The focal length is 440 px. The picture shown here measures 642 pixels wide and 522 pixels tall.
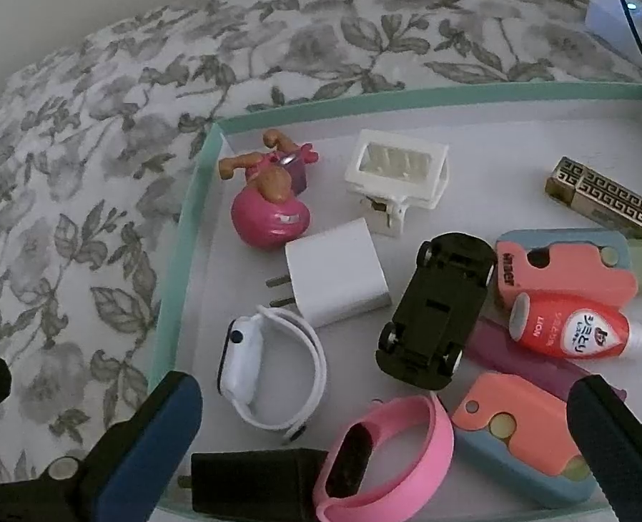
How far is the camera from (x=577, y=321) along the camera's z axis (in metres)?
0.16

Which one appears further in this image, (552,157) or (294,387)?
(552,157)

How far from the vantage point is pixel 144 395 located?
0.23 m

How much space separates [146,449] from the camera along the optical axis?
0.273ft

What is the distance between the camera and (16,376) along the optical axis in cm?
26.4

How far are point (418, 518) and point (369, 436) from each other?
0.145 ft

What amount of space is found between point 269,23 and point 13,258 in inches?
12.94

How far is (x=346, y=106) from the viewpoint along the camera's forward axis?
26.4cm

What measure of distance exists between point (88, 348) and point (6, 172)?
28.3 centimetres

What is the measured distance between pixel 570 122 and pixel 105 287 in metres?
0.33

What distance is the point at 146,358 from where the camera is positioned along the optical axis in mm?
243

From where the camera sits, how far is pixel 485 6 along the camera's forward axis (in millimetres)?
330

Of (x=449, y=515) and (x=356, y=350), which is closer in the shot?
(x=449, y=515)

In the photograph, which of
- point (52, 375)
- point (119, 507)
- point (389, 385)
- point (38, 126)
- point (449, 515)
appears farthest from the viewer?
point (38, 126)

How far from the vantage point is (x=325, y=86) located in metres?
0.31

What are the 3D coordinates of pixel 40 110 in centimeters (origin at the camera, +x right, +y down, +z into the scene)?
(-36.4, -18.3, 45.4)

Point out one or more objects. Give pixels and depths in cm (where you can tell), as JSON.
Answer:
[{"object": "pink band", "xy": [383, 465]}, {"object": "black charger", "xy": [257, 483], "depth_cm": 15.7}]

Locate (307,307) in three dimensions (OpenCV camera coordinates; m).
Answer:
(-0.006, 0.021, 0.202)
